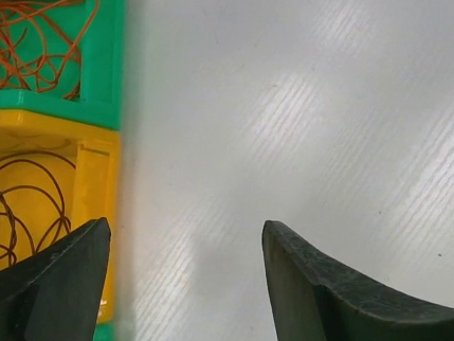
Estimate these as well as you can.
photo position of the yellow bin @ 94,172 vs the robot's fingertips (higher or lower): higher
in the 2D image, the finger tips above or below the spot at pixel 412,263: above
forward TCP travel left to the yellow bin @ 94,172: 8.4 centimetres
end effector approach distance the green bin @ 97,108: 11.6 centimetres
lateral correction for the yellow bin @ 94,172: left 5.9 centimetres
